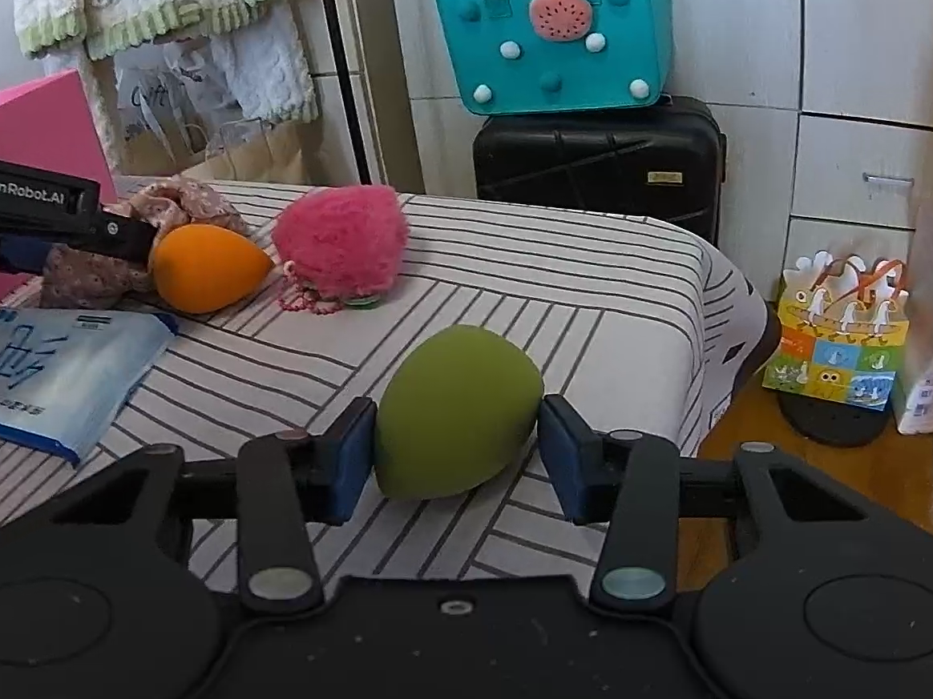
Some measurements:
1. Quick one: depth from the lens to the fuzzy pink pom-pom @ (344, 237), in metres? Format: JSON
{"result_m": 0.23}
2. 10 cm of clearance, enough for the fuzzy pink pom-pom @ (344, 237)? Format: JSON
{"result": true}
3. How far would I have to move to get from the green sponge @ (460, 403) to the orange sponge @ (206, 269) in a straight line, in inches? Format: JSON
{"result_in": 6}
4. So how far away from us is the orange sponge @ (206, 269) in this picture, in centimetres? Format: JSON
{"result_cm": 23}
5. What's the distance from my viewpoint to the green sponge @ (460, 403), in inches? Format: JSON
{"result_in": 5}
